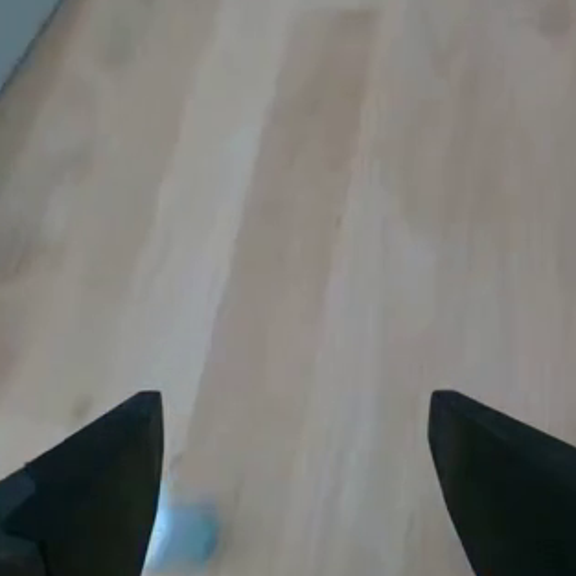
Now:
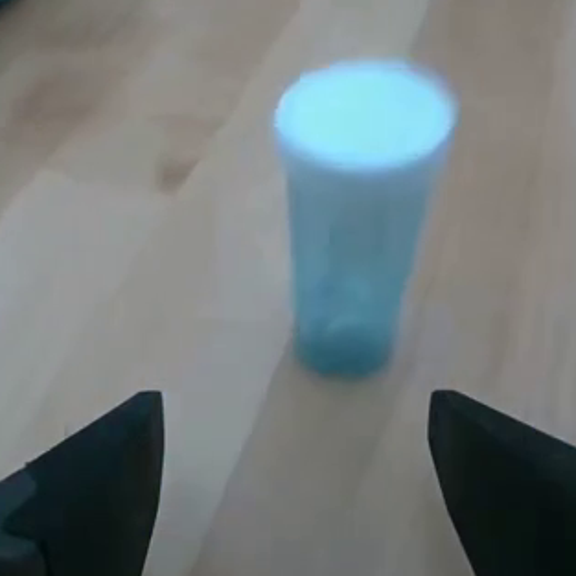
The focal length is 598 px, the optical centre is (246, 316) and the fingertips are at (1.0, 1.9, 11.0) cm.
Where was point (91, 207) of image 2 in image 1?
[37, 444]
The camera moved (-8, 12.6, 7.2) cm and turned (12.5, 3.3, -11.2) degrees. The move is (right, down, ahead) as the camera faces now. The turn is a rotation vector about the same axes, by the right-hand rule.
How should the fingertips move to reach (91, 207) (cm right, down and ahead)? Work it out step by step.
In image 1: (37, 444)
Lens distortion: small
With the camera's turn undone = (37, 444) rotated by (-12.5, -3.3, 11.2) degrees = (-55, 541)
Disparity in y = 541 - 207 = 334 px
Pixels from centre = 541 - 316 = 225 px
Depth = (focal length * move down - pixels from centre * move ahead) / disparity = (598 * 12.6 - 225 * 7.2) / 334 = (7534.8 - 1620) / 334 = 5914.8 / 334 = 17.7 cm
Right of the camera = (x - centre x) * depth / focal length = (91 - 246) * 17.7 / 598 = -4.6 cm
Down from the camera = (y - centre y) * depth / focal length = (207 - 316) * 17.7 / 598 = -3.2 cm
From the fingertips = (right, down, depth) - fingertips = (-4.6, -3.2, 17.7) - (1.0, 1.9, 11.0) = (-5.6, -5.1, 6.7) cm
Is that point where the fingertips would close? no
